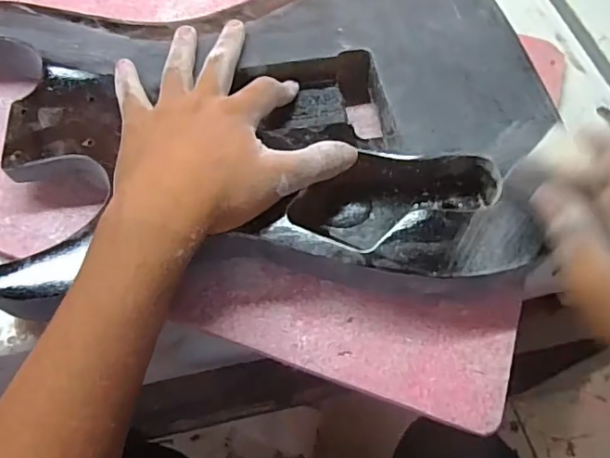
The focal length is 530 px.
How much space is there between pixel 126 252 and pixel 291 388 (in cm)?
36.0

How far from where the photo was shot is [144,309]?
0.834 feet

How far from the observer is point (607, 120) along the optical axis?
430 millimetres

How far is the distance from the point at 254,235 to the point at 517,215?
0.158 metres

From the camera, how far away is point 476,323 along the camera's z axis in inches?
13.24

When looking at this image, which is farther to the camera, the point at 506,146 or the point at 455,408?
the point at 506,146

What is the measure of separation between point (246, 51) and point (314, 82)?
0.182ft

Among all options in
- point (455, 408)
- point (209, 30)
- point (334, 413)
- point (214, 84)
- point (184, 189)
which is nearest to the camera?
point (184, 189)

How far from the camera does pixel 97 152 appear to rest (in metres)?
0.344

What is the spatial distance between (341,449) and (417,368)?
2.594 feet

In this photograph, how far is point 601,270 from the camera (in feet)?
0.918

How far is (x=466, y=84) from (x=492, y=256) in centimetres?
13.3

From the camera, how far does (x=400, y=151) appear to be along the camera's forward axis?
0.347 meters

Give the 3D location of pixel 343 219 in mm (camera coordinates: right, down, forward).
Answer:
(26, -7, 364)

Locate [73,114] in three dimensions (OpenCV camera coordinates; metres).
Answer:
(-0.160, -0.079, 0.360)

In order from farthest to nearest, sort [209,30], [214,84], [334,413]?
[334,413] > [209,30] > [214,84]

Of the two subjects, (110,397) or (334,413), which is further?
(334,413)

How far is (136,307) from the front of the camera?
0.826 feet

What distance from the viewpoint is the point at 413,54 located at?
387 millimetres

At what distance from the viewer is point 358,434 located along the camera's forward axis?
1.039 metres

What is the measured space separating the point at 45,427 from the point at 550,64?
1.453 feet

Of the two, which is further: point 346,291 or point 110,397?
point 346,291

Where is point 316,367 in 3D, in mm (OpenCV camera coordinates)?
(7, 83, 322)
